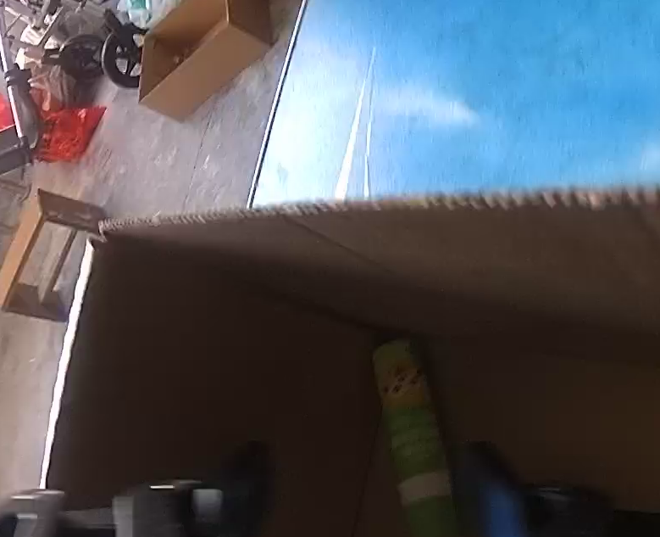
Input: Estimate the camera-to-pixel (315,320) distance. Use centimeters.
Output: Somewhere near 18.4 cm.
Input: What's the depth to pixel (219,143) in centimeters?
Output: Its depth is about 123.6 cm.
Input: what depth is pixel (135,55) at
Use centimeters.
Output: The depth is 147.5 cm.
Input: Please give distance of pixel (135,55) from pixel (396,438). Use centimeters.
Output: roughly 150.1 cm
